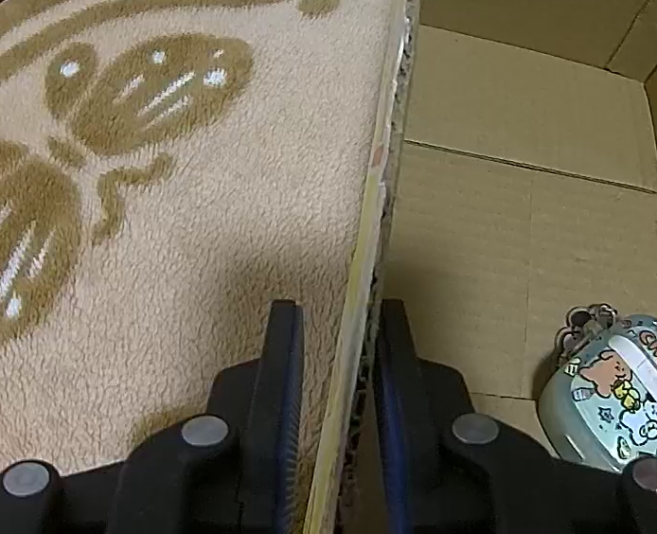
[request] Measure the spot at pixel 635,87 to the spot at pixel 571,313, straight line. I need it in centimetres.
[reply] 13.2 centimeters.
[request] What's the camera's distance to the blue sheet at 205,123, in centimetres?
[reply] Blue sheet not visible.
[request] Find out if the open cardboard box at 535,6 is farther than 12 centimeters from the camera
Reply YES or NO.
[reply] YES.
